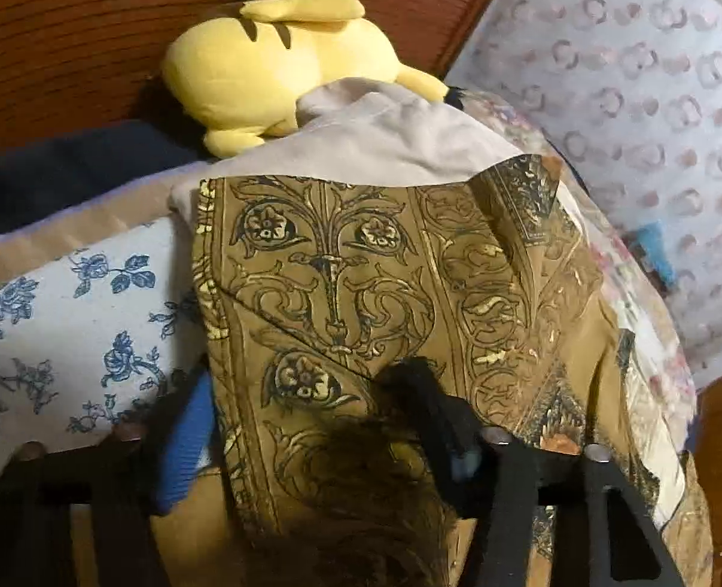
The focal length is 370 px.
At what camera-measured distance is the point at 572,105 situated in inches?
57.34

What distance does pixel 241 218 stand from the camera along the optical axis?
0.427ft

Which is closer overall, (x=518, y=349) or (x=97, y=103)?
(x=518, y=349)

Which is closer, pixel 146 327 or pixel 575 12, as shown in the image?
pixel 146 327

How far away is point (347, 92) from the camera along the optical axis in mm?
221

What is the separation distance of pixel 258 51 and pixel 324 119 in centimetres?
32.4

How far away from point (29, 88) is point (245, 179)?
55.2cm

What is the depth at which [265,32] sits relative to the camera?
405mm

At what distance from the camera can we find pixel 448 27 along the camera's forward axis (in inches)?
32.54

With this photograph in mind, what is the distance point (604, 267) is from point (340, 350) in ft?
3.513

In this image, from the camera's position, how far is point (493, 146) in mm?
218

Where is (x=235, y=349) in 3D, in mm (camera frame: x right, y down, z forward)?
(-38, 17, 108)

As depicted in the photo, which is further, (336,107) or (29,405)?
(336,107)

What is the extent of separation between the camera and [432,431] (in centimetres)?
8.7

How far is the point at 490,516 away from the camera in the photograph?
0.189 feet

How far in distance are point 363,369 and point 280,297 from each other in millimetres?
36

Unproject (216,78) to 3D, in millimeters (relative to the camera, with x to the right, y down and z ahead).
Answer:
(-178, -273, 385)
